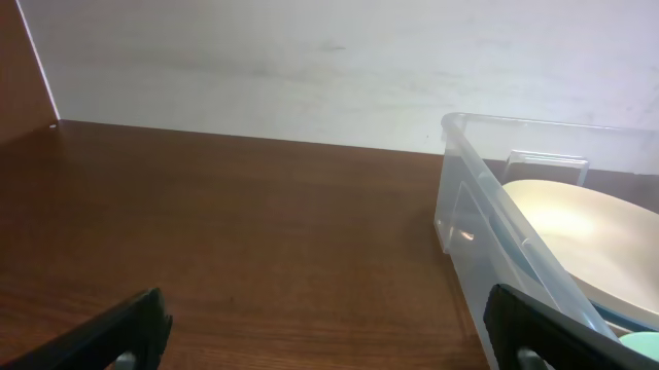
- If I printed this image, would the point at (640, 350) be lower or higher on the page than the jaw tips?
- Lower.
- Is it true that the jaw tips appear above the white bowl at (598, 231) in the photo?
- No.
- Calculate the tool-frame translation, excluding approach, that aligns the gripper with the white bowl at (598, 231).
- Right 29.6 centimeters and down 13.4 centimeters.
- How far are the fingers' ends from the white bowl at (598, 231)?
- ~40.1 centimeters.
